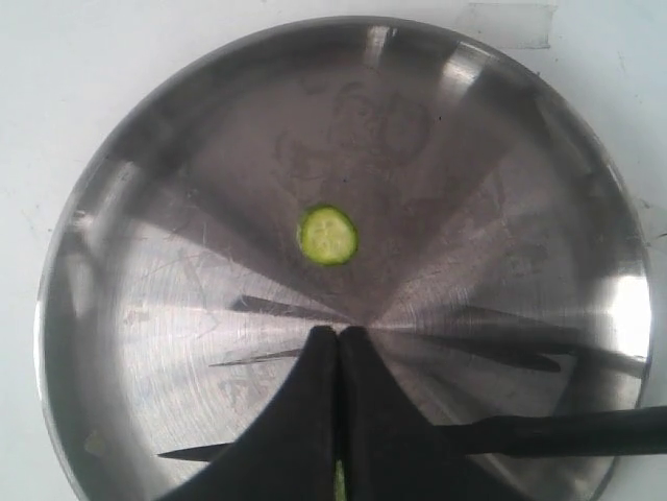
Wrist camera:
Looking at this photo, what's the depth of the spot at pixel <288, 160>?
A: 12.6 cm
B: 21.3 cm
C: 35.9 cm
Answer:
B: 21.3 cm
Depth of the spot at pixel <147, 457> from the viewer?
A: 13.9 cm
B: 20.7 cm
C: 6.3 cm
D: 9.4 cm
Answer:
B: 20.7 cm
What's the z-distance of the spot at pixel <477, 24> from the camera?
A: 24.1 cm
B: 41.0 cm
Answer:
A: 24.1 cm
